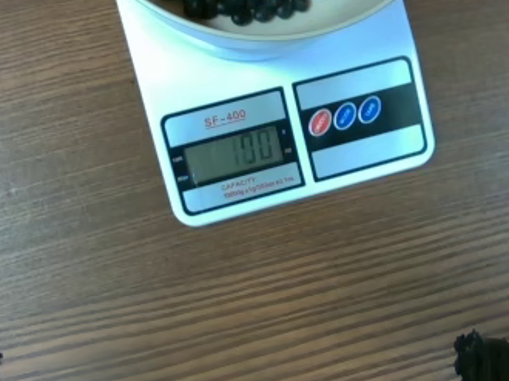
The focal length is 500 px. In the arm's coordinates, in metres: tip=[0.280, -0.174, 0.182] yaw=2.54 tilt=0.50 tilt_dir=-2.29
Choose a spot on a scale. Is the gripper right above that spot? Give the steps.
Scale: at (364, 136)
Going straight down, the gripper lands at: (216, 254)
Error right in the image ≈ 0.081 m
Error up in the image ≈ 0.068 m
Image right, in the arm's axes = (cos(yaw), sin(yaw)) = (cos(2.54), sin(2.54)) = (-0.824, 0.566)
Image up, in the arm's axes = (-sin(yaw), cos(yaw)) = (-0.566, -0.824)
Move = error right * image right + error up * image up = 0.081 * (-0.824, 0.566) + 0.068 * (-0.566, -0.824) = (-0.105, -0.010) m
New position = tip + move = (0.280, -0.174) + (-0.105, -0.010) = (0.175, -0.184) m
Length of the move = sqrt((-0.105)^2 + (-0.010)^2) = 0.105 m
Lined up (within 0.02 m)? 0.105 >= 0.02, so no
